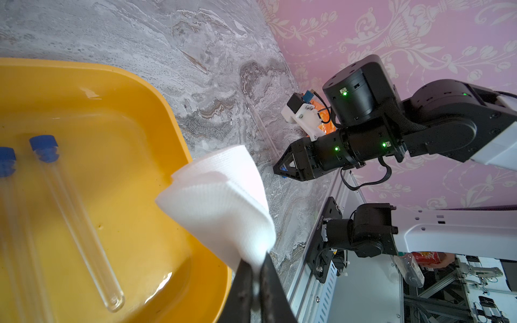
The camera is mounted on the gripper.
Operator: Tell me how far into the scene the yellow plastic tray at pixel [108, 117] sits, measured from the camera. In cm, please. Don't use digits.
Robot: twenty centimetres
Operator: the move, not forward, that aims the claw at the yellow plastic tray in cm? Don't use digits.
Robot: left by sixteen centimetres / up by four centimetres
